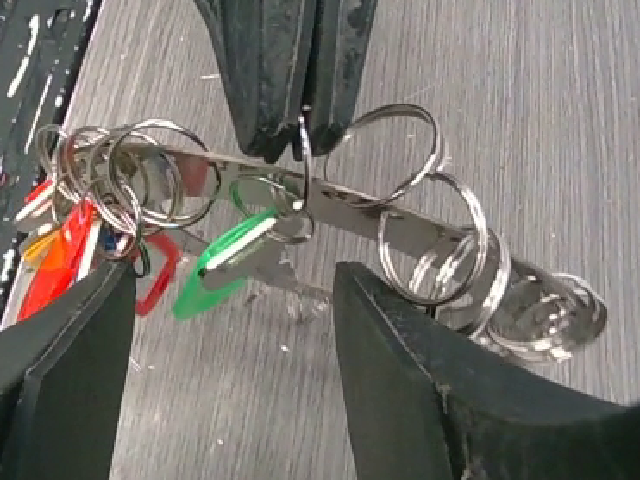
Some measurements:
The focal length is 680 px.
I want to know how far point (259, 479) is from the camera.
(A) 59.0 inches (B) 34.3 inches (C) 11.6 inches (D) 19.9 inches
C
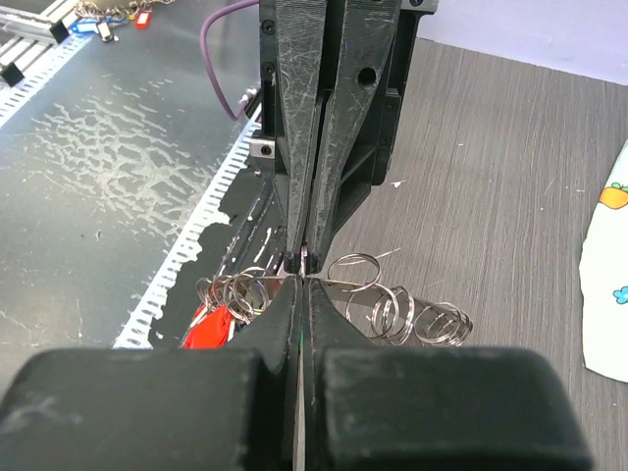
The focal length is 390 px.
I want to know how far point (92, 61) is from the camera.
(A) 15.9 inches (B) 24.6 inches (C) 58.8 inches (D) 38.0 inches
B
